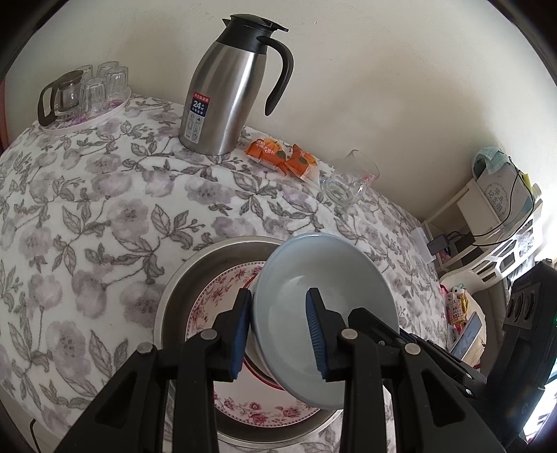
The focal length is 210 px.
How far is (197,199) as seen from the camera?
0.307 meters

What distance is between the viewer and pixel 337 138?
0.523 metres

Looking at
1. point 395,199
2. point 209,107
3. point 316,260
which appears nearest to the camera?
point 316,260

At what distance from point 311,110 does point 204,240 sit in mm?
422

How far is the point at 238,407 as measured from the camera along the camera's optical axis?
153 millimetres

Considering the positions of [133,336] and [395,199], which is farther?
[395,199]

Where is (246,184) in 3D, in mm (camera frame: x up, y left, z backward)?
(97, 54, -362)

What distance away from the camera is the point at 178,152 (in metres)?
0.344

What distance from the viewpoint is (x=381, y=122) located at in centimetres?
46.4

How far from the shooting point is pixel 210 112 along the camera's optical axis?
301 millimetres

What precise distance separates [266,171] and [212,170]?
114 mm

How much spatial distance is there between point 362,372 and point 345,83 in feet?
1.833

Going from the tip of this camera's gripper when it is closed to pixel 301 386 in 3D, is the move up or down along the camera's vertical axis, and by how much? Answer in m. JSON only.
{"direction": "down", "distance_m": 0.051}

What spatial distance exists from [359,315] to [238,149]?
0.396 m

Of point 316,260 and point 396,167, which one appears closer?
point 316,260

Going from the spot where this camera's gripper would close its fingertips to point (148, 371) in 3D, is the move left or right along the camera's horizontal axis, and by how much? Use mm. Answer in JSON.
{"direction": "left", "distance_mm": 45}

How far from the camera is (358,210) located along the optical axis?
0.490 metres

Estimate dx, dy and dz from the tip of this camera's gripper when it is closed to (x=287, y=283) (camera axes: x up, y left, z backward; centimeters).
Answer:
(0.4, -0.7, -2.0)

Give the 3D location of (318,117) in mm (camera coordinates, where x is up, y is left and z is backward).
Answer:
(316, -106, -483)

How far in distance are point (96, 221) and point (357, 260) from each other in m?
0.319

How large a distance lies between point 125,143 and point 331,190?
437mm

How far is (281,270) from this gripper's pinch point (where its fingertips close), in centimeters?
1.9

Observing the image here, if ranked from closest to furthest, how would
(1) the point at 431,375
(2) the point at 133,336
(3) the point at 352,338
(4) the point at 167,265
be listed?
1. (1) the point at 431,375
2. (3) the point at 352,338
3. (2) the point at 133,336
4. (4) the point at 167,265

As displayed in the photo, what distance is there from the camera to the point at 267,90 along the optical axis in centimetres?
42.9

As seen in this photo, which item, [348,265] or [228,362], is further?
[348,265]

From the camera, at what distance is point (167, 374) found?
2.51 inches

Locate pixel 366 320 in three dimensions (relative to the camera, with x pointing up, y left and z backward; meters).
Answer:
(-0.059, -0.065, -0.140)
